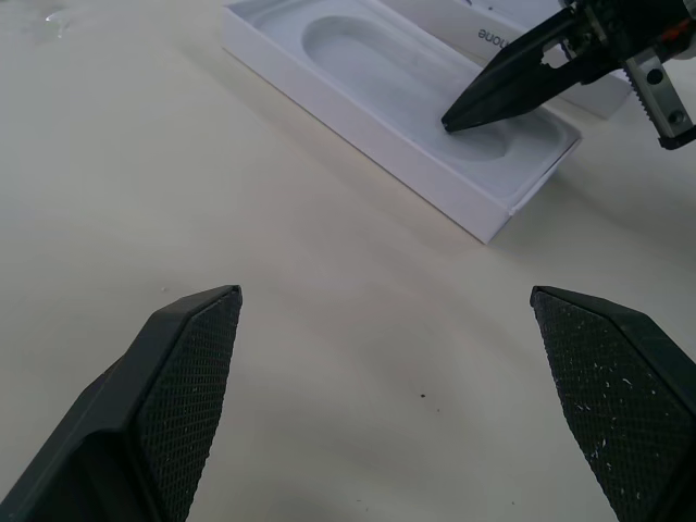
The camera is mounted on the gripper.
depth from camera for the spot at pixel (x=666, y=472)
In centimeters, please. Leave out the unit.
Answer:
6.0
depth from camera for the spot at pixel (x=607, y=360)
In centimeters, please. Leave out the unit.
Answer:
7.4
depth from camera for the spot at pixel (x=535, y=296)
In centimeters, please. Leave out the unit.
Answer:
10.4
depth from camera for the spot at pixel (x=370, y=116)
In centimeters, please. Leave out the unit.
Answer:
20.0
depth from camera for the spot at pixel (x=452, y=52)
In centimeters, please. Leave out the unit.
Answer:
24.2
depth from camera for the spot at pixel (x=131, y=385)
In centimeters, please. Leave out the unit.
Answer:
6.1
